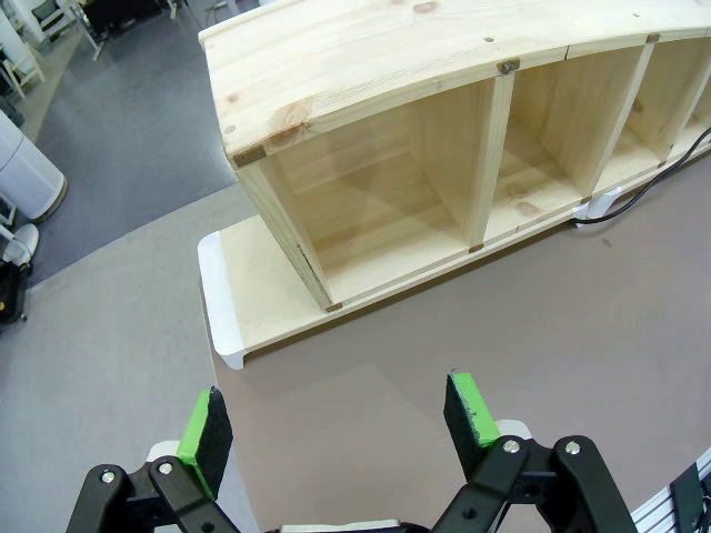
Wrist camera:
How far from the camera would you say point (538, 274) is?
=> ~521mm
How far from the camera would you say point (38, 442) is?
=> ~1194mm
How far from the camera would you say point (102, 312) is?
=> ~1397mm
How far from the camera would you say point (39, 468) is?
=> ~1142mm
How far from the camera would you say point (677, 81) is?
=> ~392mm
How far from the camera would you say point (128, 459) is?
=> ~1129mm
